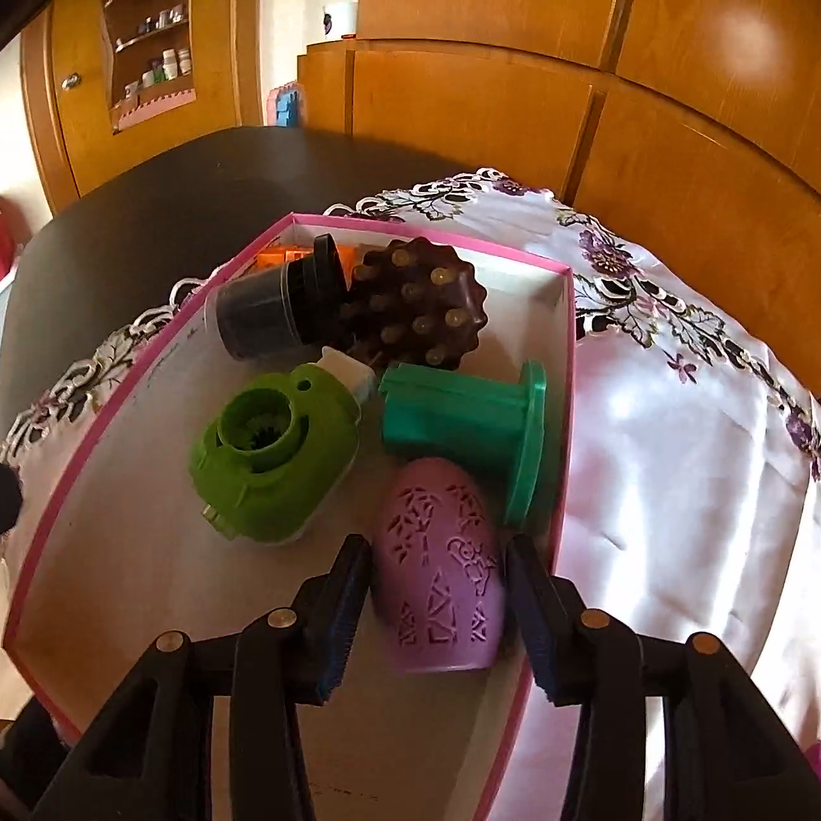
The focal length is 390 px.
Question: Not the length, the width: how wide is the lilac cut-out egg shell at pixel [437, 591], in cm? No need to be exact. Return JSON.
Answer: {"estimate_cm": 4}

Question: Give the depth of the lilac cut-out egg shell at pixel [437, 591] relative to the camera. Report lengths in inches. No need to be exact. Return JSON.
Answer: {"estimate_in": 4}

